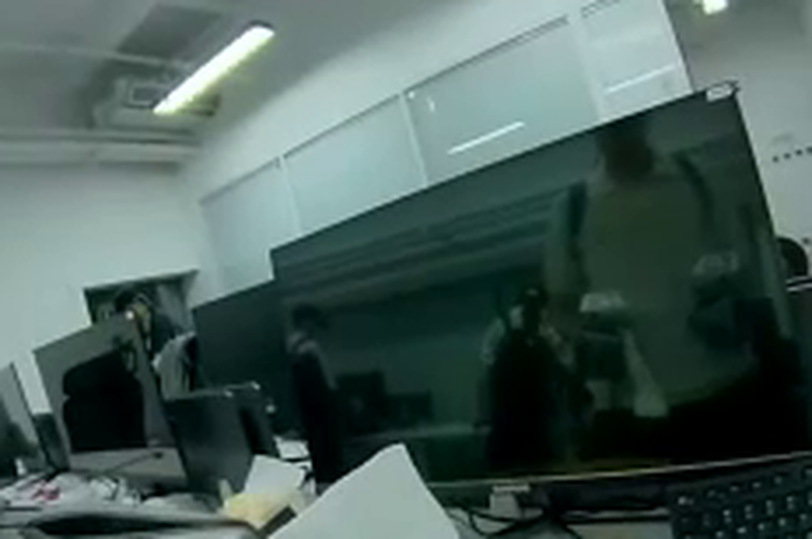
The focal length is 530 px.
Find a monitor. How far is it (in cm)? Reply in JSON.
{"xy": [572, 306], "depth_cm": 52.2}
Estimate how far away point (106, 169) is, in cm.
402.9
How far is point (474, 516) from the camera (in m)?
0.701
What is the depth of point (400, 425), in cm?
64.0
